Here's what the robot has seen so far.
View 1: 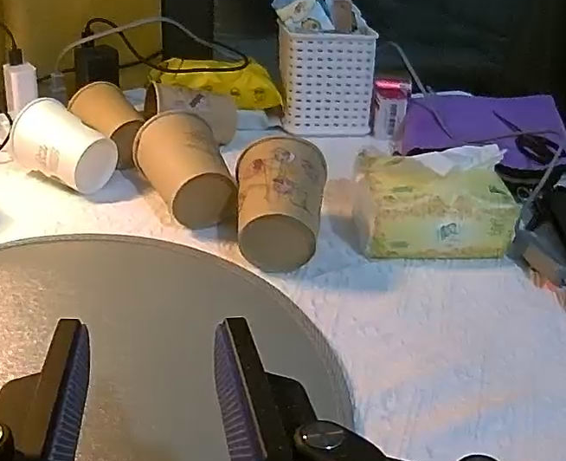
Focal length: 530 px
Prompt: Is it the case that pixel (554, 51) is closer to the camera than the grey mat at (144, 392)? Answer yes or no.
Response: no

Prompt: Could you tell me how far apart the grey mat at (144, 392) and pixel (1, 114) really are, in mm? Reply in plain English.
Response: A straight line from the grey mat at (144, 392) to pixel (1, 114) would be 395 mm long.

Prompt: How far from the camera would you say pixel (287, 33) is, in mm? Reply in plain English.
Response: Relative to the camera, pixel (287, 33) sits at a depth of 531 mm.

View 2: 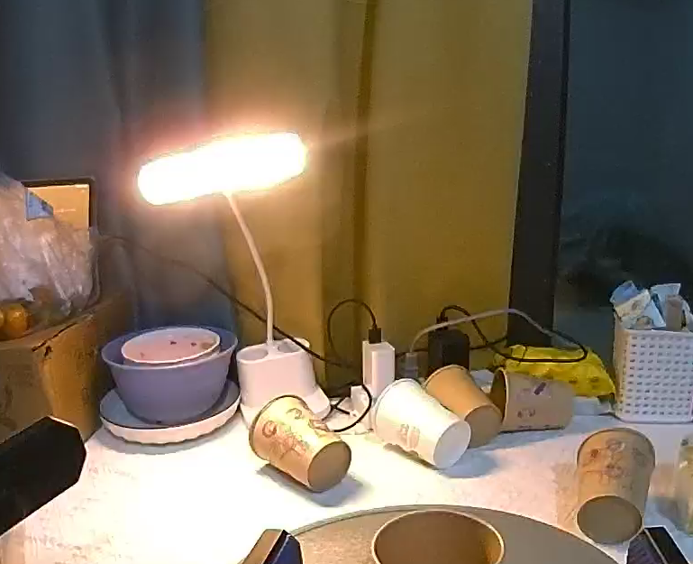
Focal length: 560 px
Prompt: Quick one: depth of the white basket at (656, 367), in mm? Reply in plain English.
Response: From the look of it, the white basket at (656, 367) is 556 mm from the camera.

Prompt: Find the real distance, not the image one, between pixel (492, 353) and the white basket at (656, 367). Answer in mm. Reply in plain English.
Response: The distance separating pixel (492, 353) and the white basket at (656, 367) is roughly 211 mm.

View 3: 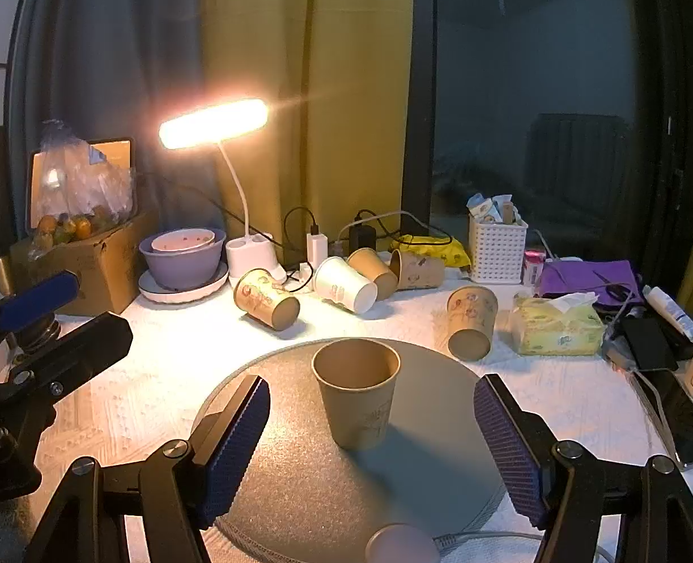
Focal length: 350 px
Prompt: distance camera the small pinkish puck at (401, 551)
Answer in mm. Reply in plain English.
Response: The z-distance from the camera to the small pinkish puck at (401, 551) is 184 mm.

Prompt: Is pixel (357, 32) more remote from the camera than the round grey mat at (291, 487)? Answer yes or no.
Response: yes

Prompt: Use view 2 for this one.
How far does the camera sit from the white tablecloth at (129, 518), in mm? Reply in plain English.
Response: The white tablecloth at (129, 518) has a depth from the camera of 439 mm.

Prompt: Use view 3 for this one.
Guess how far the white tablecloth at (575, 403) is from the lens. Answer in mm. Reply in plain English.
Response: Relative to the camera, the white tablecloth at (575, 403) sits at a depth of 311 mm.

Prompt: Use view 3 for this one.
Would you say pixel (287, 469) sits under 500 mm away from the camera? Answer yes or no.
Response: yes

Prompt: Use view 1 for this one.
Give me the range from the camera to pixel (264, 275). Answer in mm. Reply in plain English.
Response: The distance between the lens and pixel (264, 275) is 367 mm.

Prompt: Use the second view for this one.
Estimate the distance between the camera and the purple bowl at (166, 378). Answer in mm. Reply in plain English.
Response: The estimated depth of the purple bowl at (166, 378) from the camera is 572 mm.

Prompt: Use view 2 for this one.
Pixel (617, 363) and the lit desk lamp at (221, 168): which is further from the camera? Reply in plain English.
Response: Between pixel (617, 363) and the lit desk lamp at (221, 168), the object deeper in the scene is pixel (617, 363).

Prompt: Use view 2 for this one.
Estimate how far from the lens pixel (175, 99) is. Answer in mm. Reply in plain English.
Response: Pixel (175, 99) appears at a camera distance of 611 mm.

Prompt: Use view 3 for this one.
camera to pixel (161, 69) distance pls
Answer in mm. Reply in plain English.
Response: The z-distance from the camera to pixel (161, 69) is 508 mm.

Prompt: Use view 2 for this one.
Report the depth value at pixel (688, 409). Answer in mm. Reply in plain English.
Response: The depth of pixel (688, 409) is 550 mm.

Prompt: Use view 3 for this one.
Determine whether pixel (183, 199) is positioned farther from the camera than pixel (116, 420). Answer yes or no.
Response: yes

